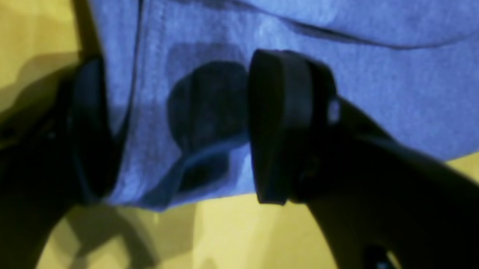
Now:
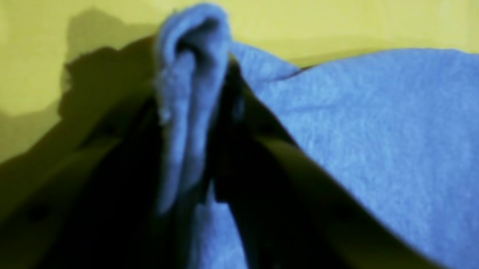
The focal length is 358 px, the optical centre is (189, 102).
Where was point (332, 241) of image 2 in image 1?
on the gripper
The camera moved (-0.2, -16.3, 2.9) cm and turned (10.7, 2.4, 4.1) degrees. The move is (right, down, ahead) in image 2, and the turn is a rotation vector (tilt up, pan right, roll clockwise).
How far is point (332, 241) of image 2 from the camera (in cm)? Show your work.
Same point in image 1: it moves with the camera, so can't triangulate
Depth ≈ 5.9 cm
